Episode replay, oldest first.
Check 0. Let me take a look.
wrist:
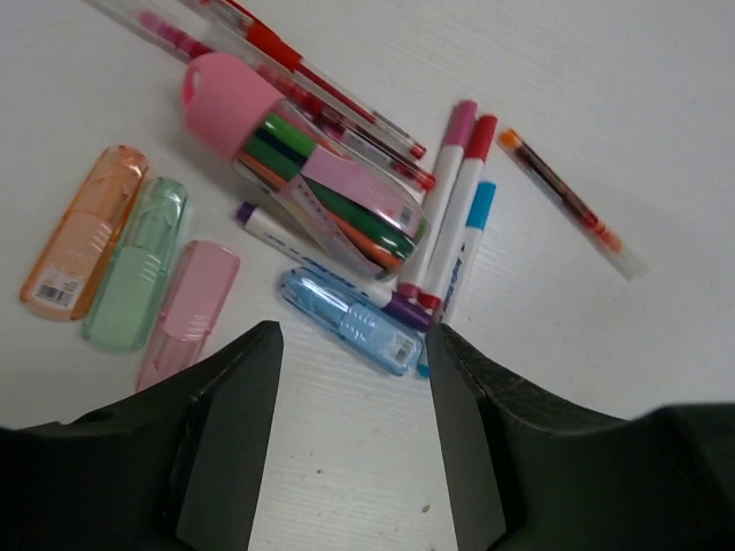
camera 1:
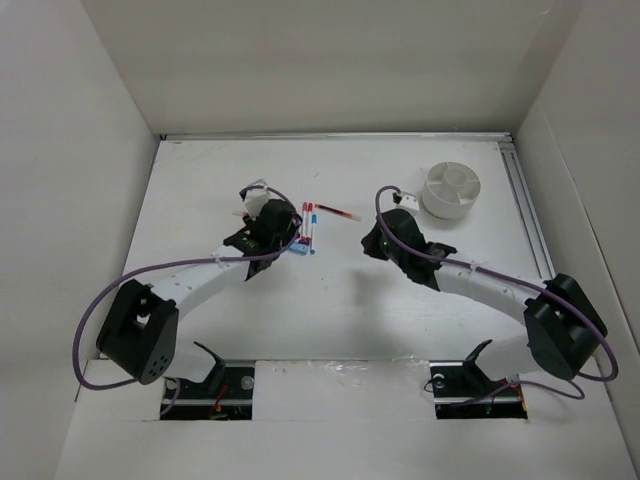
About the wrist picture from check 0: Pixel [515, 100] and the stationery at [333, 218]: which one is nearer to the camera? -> stationery at [333, 218]
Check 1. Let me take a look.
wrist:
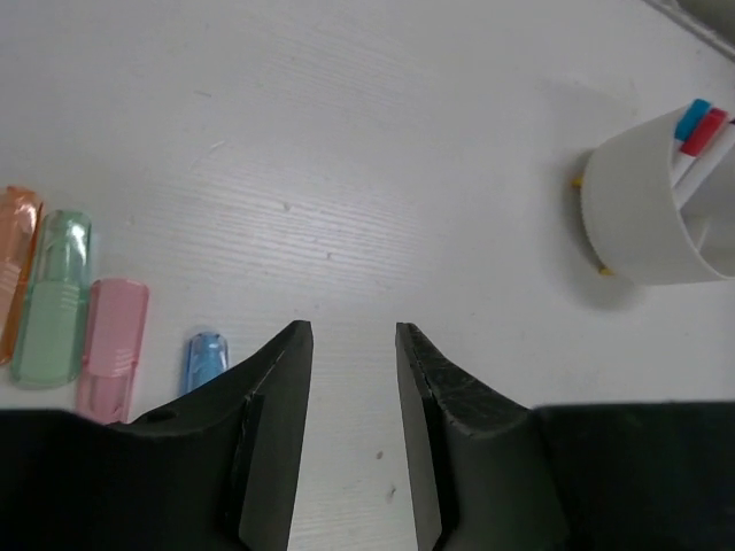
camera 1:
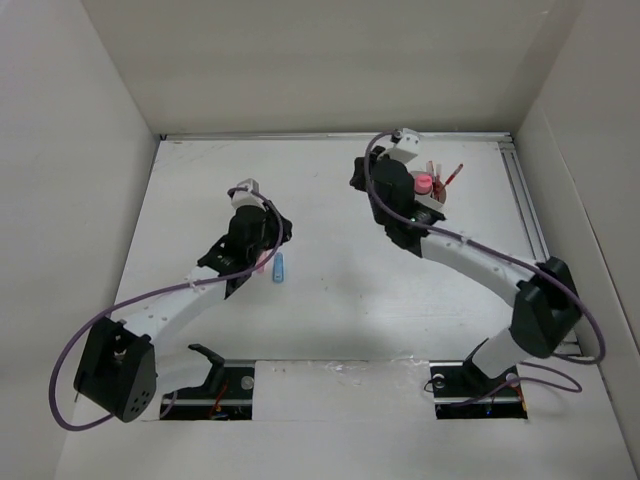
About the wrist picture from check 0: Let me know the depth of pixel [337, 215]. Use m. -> 0.210
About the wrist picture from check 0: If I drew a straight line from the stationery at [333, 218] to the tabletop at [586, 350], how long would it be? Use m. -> 0.201
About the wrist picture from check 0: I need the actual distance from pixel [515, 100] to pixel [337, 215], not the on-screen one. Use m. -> 0.157
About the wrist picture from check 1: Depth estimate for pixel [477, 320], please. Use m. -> 0.349
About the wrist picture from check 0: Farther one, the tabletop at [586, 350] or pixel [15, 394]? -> tabletop at [586, 350]
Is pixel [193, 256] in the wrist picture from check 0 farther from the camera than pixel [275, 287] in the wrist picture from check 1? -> No.
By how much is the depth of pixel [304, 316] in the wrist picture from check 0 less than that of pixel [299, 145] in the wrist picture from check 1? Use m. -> 0.050
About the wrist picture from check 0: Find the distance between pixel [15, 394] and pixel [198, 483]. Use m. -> 0.181
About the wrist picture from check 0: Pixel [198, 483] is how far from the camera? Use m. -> 0.080
